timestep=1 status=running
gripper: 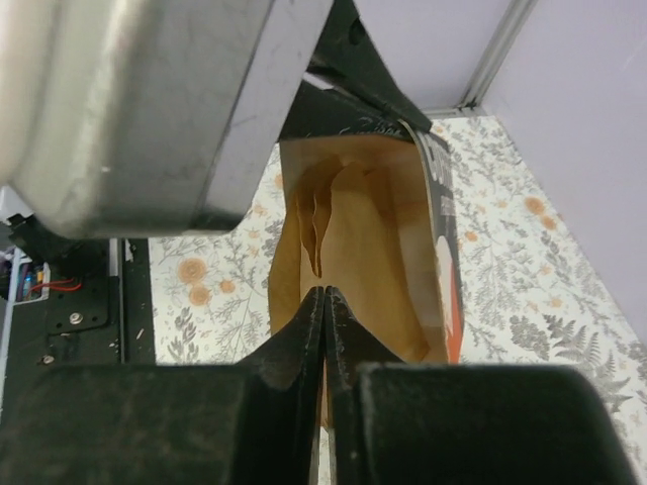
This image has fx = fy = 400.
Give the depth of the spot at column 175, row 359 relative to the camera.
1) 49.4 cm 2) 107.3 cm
1
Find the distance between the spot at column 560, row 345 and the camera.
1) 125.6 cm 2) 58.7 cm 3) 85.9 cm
2
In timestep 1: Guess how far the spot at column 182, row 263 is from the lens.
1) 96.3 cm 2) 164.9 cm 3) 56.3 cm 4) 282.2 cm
3
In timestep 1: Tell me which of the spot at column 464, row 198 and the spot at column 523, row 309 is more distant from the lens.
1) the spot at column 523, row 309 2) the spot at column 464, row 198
2
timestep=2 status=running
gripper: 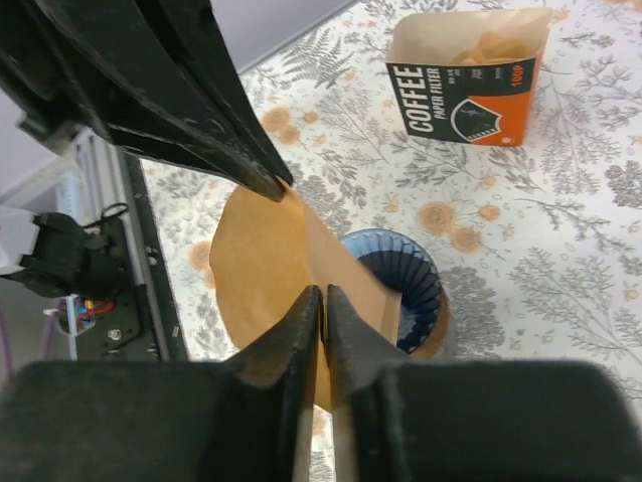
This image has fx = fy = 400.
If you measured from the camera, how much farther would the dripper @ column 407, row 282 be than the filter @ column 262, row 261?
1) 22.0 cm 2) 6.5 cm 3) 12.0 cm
3
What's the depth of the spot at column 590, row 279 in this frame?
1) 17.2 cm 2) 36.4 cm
2
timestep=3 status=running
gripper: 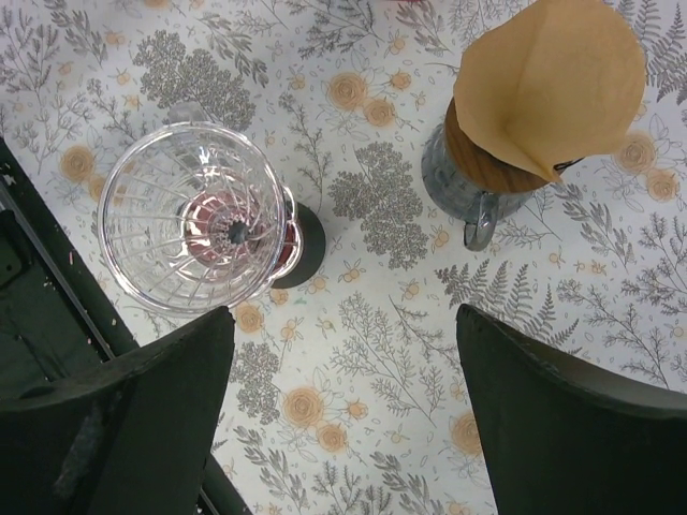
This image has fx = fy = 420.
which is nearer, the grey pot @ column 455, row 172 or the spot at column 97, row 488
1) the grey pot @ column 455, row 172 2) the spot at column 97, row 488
2
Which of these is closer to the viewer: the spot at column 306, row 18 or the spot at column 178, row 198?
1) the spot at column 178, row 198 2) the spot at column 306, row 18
1
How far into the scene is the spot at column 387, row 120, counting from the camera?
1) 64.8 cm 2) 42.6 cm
2
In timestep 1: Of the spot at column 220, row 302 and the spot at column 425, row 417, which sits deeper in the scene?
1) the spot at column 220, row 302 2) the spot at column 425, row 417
1
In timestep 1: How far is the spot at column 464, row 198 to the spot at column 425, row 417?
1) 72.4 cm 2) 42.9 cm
1
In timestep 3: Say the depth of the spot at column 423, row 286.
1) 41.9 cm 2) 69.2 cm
1
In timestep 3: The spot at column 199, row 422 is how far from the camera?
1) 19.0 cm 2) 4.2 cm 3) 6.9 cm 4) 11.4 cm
4
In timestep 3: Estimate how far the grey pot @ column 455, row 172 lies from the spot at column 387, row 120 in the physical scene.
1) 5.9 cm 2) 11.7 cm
2
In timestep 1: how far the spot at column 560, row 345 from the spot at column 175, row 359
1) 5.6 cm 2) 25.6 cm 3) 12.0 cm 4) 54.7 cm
4
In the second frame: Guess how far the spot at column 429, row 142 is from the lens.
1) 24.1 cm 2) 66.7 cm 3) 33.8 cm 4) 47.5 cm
4
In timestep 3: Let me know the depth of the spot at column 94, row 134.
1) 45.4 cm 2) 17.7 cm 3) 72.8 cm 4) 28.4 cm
1
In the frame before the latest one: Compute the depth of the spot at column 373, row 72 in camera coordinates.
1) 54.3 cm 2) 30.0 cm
1
